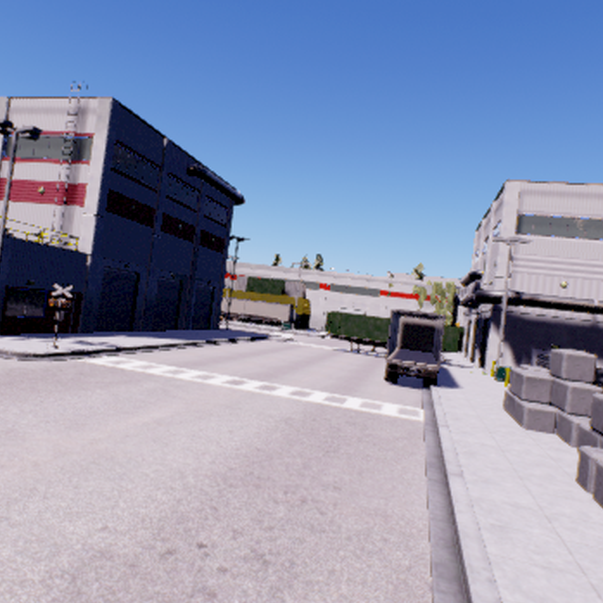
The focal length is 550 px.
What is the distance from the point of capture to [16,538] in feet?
22.4

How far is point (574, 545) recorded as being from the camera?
30.4ft

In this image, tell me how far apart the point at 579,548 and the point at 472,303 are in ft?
134

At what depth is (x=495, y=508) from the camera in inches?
413

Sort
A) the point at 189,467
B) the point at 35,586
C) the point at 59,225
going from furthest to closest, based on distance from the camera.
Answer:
the point at 59,225
the point at 189,467
the point at 35,586

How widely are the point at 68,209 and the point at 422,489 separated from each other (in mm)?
29638

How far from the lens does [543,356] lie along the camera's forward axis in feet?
94.9

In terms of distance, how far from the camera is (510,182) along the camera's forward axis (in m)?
44.1

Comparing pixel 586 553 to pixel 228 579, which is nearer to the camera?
pixel 228 579

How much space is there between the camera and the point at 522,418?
2027cm

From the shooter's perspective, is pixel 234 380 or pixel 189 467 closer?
pixel 189 467

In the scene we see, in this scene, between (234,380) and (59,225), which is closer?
(234,380)

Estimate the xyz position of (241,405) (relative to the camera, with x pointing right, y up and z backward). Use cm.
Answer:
(-210, -341, -1830)

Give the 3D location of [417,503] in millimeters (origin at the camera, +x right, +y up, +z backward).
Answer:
(2112, -3814, -10929)

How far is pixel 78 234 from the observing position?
33.6 metres

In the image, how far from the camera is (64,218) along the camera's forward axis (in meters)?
33.8

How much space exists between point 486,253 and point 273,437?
45.4 m

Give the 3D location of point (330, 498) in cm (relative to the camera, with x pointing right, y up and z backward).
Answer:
(47, -360, -1041)

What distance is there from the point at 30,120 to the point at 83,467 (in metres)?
32.3

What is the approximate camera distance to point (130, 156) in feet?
121

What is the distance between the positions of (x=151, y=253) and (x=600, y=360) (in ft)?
111

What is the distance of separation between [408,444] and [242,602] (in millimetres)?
10358

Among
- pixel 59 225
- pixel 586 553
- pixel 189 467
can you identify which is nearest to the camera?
pixel 586 553
